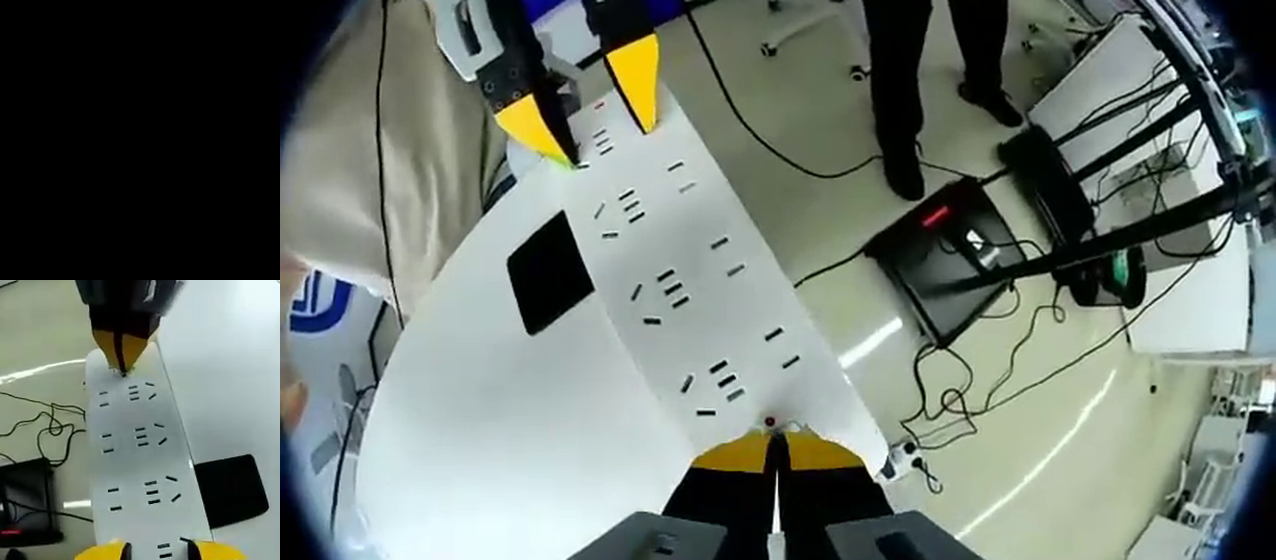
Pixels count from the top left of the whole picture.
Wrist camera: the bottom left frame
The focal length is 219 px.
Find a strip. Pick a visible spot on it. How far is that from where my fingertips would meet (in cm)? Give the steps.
Where the fingertips would meet: pixel (151, 526), depth: about 12.4 cm
Strip: pixel (143, 472), depth: about 14.5 cm
Forward = object depth - fingertip depth = 14.5 - 12.4 = 2.1 cm
Right of the fingertips: about -0.6 cm
Down from the fingertips: about -3.0 cm
Distance = sqrt(forward^2 + right^2 + down^2) = sqrt(2.1^2 + (-0.6)^2 + (-3.0)^2) = 3.7 cm
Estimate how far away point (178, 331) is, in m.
0.240
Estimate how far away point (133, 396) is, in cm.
17.5
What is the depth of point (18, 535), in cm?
71.8
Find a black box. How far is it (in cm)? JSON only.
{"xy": [14, 501], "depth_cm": 76.8}
